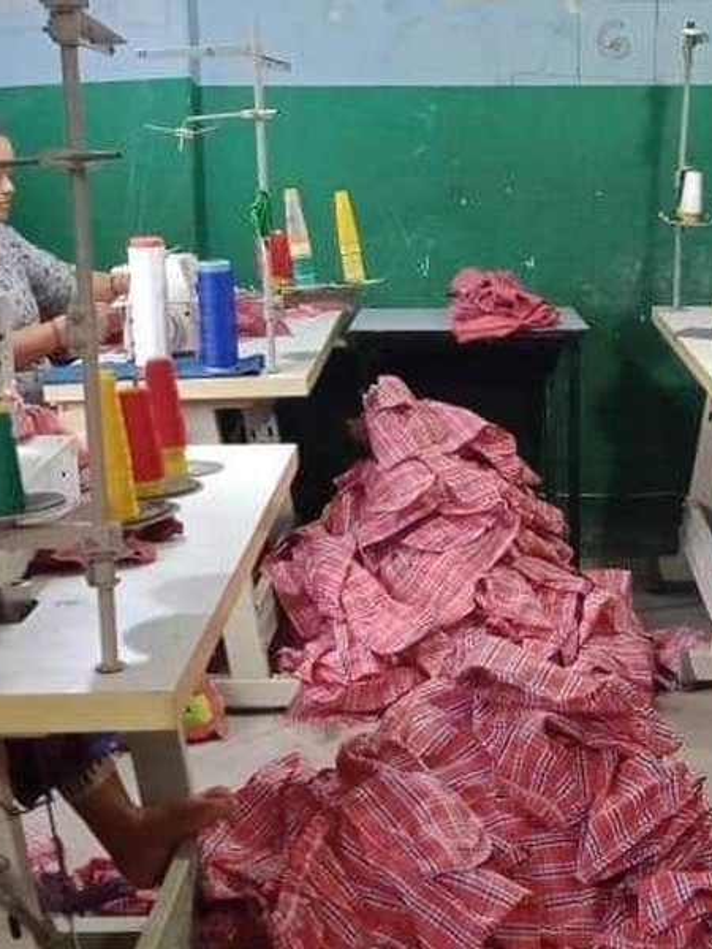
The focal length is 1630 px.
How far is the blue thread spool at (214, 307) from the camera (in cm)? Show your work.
Endpoints: (215, 259), (219, 369)
Physical size ≈ 21.6 cm
Size in pixels = √((219 − 215)² + (369 − 259)²) = 110 px
Depth = focal length × physical size / size in pixels = 1630 × 21.6 / 110 = 320.1 cm
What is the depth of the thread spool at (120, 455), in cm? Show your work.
Endpoints: (109, 371), (124, 523)
Physical size ≈ 16.7 cm
Size in pixels = √((124 − 109)² + (523 − 371)²) = 153 px
Depth = focal length × physical size / size in pixels = 1630 × 16.7 / 153 = 177.9 cm
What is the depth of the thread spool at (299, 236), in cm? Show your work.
Endpoints: (288, 187), (308, 285)
Physical size ≈ 23.4 cm
Size in pixels = √((308 − 288)² + (285 − 187)²) = 100 px
Depth = focal length × physical size / size in pixels = 1630 × 23.4 / 100 = 381.4 cm
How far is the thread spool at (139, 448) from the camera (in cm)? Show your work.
Endpoints: (132, 384), (154, 498)
Physical size ≈ 14.3 cm
Size in pixels = √((154 − 132)² + (498 − 384)²) = 116 px
Depth = focal length × physical size / size in pixels = 1630 × 14.3 / 116 = 200.9 cm
